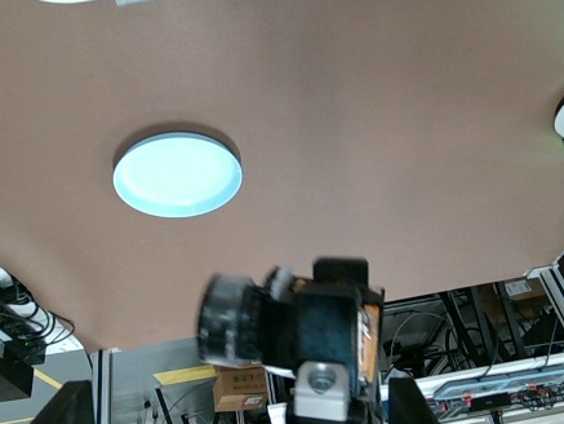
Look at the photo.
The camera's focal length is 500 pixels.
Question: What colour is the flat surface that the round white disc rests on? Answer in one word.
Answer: Brown

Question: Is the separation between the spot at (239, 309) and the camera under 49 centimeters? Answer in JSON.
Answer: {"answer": true}

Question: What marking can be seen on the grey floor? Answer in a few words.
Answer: Yellow stripes

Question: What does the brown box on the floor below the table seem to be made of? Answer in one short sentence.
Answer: It seems to be made of cardboard.

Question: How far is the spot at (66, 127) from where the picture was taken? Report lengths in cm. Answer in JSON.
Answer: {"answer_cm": 63.0}

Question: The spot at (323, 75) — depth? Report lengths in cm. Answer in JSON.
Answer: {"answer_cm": 62.6}

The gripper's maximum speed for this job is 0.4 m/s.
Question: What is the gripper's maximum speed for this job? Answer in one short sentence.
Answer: The gripper's maximum speed is 0.4 m/s.

